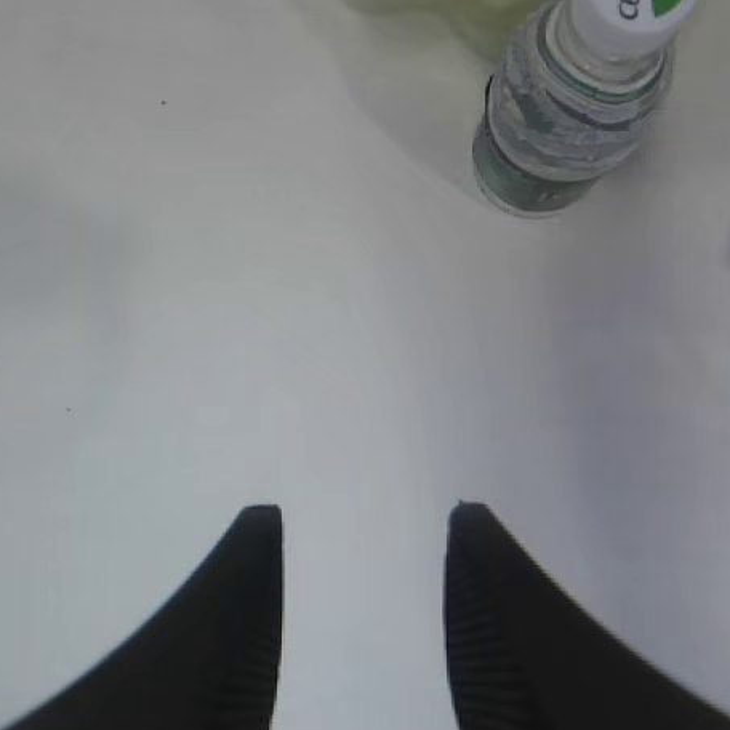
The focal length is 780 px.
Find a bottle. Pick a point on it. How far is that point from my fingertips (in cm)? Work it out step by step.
Where the fingertips would meet: at (365, 587), depth ≈ 12.0 cm
Bottle: at (577, 92), depth ≈ 25.1 cm
Forward = object depth - fingertip depth = 25.1 - 12.0 = 13.1 cm
Right of the fingertips ≈ 7.0 cm
Down from the fingertips ≈ -11.8 cm
Total distance = √(forward² + right² + down²) = √(13.1² + 7.0² + (-11.8)²) = 19.0 cm
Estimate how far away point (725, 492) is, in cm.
37.6
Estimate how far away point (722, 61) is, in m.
0.38
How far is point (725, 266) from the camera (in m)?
0.38
